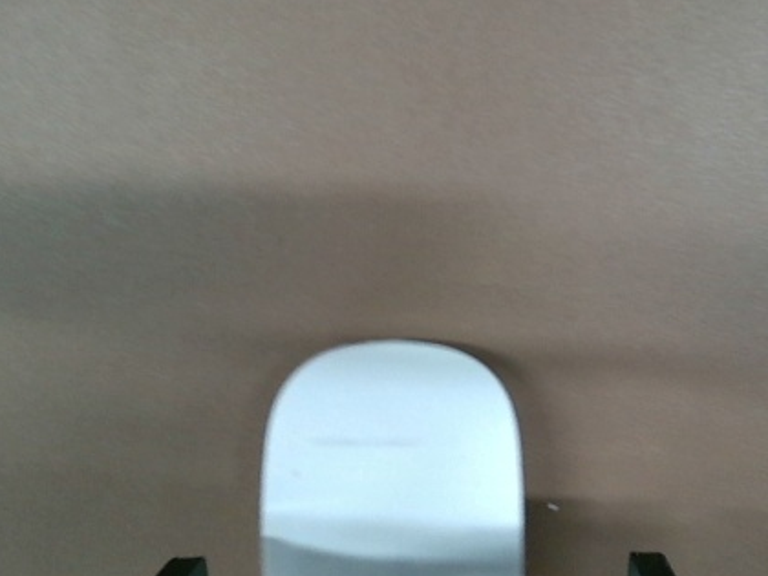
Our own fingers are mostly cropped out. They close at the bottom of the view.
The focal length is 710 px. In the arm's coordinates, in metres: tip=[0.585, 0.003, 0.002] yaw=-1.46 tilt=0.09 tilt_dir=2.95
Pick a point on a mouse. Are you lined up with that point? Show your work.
Mouse: at (395, 533)
Going straight down, the gripper lands at: (422, 568)
Gap right in the picture ≈ -0.006 m
Gap up in the picture ≈ 0.011 m
Picture right, in the arm's axes = (cos(yaw), sin(yaw)) = (cos(-1.46), sin(-1.46)) = (0.111, -0.994)
Picture up, in the arm's axes = (-sin(yaw), cos(yaw)) = (0.994, 0.111)
Move = gap right × picture right + gap up × picture up = -0.006 × (0.111, -0.994) + 0.011 × (0.994, 0.111) = (0.010, 0.007) m
New position = tip + move = (0.585, 0.003) + (0.010, 0.007) = (0.595, 0.010) m
Length of the move = √(0.010² + 0.007²) = 0.012 m
Lined up (within 0.02 m)? 0.012 < 0.02, so yes
